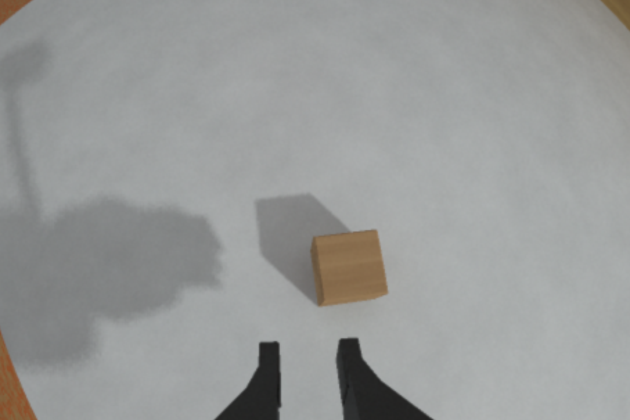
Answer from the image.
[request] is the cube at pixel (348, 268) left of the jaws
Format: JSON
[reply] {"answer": false}
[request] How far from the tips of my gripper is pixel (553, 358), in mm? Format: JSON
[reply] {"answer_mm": 224}
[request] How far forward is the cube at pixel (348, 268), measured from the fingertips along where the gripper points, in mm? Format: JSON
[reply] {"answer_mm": 57}
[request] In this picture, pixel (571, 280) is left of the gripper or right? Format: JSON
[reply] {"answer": "right"}
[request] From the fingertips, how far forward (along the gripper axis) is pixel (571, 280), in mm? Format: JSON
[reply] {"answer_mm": 67}
